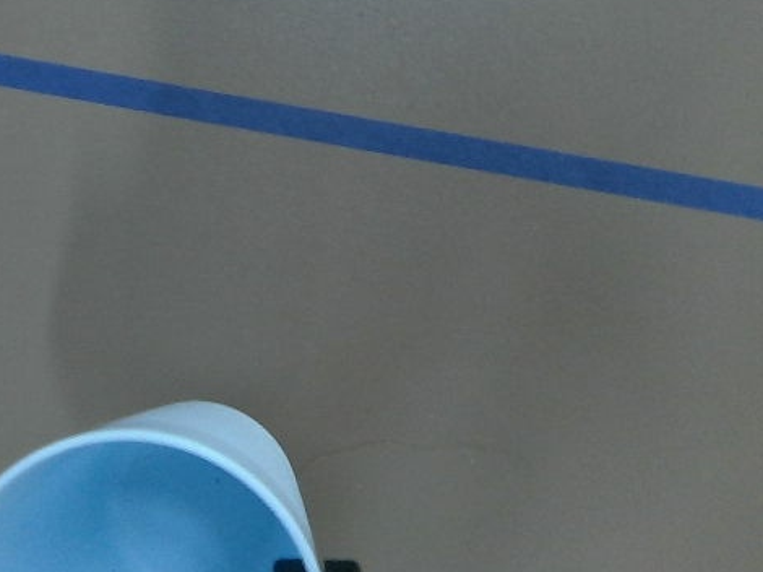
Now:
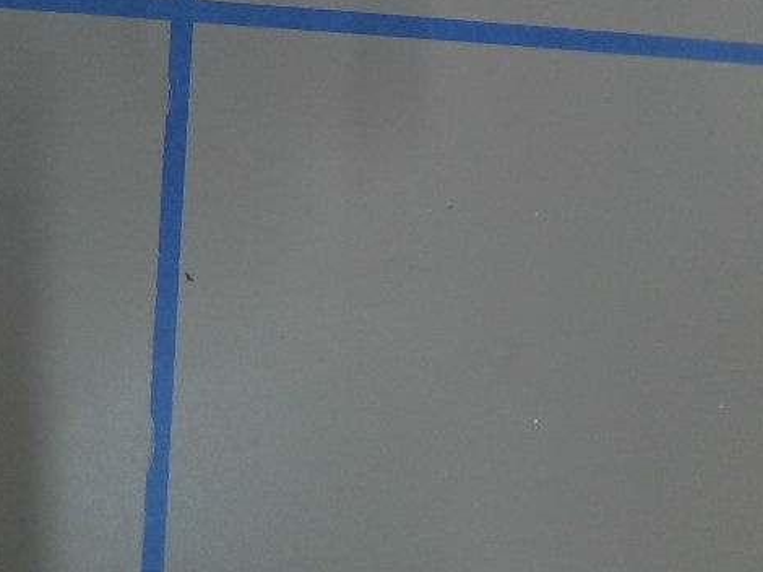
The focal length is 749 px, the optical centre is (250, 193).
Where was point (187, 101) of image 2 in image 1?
out of view
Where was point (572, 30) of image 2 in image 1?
out of view
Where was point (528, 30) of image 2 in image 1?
out of view
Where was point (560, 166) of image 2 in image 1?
out of view
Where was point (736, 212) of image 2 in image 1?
out of view
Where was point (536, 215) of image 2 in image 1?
out of view
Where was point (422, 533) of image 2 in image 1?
out of view
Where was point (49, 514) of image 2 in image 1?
out of view
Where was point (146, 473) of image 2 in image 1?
out of view
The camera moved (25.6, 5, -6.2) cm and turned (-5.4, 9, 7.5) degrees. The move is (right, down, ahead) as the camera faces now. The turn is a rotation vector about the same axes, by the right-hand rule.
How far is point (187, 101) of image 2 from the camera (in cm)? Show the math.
In image 1: out of view, so can't triangulate
Depth by eye ≈ 33.7 cm
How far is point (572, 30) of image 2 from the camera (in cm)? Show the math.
In image 1: out of view, so can't triangulate
Depth by eye ≈ 35.7 cm
